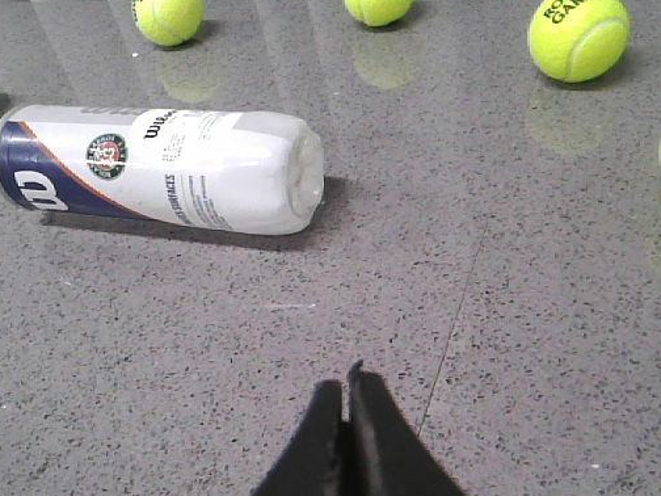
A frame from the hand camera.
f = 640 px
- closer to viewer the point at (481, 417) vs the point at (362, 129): The point at (481, 417).
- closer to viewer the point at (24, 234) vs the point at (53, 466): The point at (53, 466).
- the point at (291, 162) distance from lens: 0.361 m.
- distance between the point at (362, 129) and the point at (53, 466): 0.299 m.
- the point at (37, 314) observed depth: 0.389 m.
